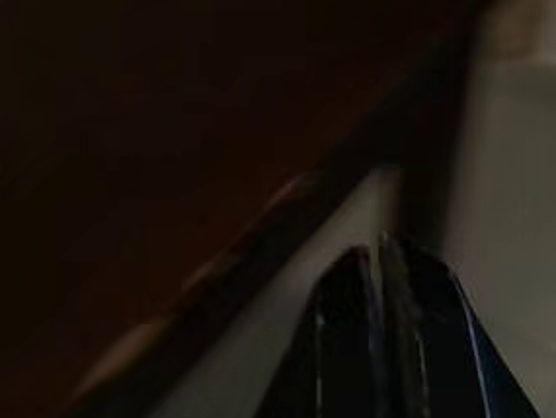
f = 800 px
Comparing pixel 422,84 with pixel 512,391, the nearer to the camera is pixel 512,391.
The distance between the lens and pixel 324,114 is 36.1 centimeters.
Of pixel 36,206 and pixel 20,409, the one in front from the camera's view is pixel 20,409.
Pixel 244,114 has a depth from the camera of 36.1 centimeters.
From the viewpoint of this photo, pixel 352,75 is 38.0 centimeters away.
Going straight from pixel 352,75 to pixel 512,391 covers 31.2 centimeters.
